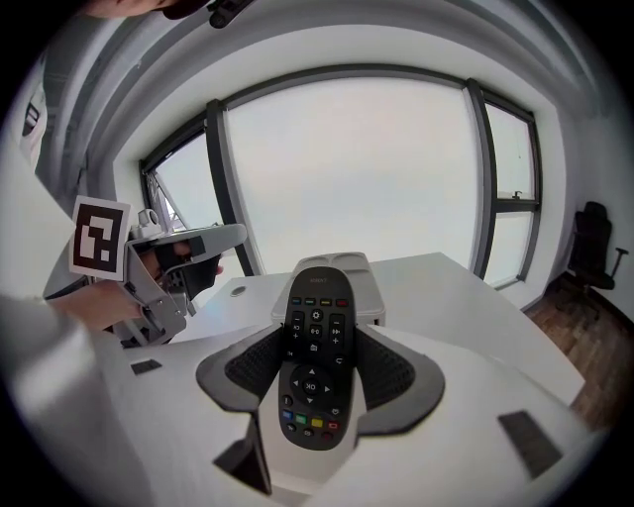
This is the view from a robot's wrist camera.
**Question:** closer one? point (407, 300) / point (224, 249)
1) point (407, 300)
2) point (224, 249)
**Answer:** 2)

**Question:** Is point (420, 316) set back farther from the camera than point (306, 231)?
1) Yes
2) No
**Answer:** 2)

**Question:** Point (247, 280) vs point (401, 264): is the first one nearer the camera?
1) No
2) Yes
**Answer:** 1)

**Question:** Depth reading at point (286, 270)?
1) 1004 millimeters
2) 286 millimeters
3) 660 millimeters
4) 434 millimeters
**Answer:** 1)

